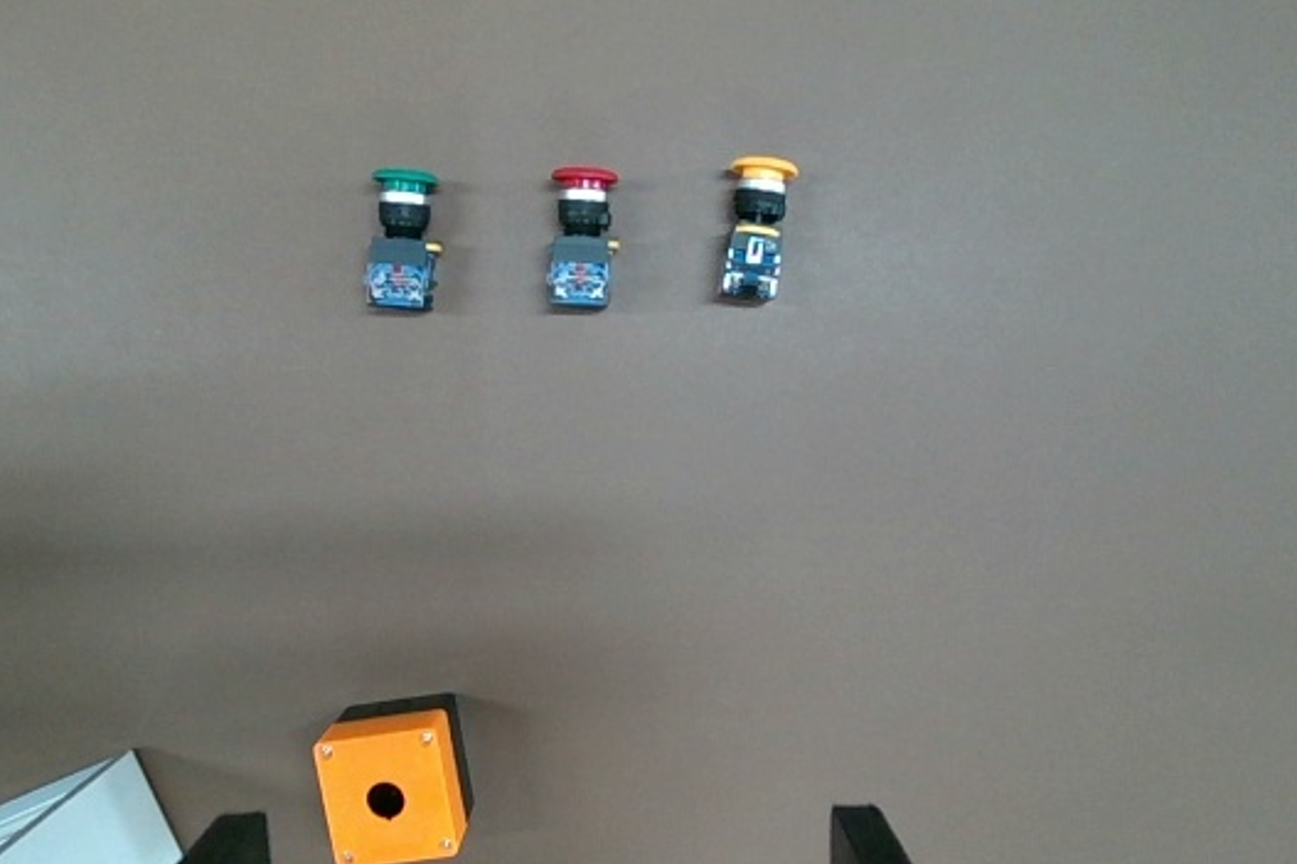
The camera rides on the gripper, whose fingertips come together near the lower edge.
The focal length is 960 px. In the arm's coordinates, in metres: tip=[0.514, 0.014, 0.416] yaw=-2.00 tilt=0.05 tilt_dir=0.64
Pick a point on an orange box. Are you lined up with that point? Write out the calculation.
Orange box: at (392, 759)
Spot straight below the gripper: (619, 512)
Gap right in the image: about -0.128 m
Gap up in the image: about -0.133 m
Image right, in the arm's axes = (cos(yaw), sin(yaw)) = (cos(-2.00), sin(-2.00)) = (-0.416, -0.909)
Image up, in the arm's axes = (-sin(yaw), cos(yaw)) = (0.909, -0.416)
Move = gap right * image right + gap up * image up = -0.128 * (-0.416, -0.909) + (-0.133) * (0.909, -0.416) = (-0.068, 0.172) m
New position = tip + move = (0.514, 0.014) + (-0.068, 0.172) = (0.446, 0.186) m
Length of the move = sqrt((-0.068)^2 + 0.172^2) = 0.185 m
Lined up (within 0.02 m)? 0.185 >= 0.02, so no
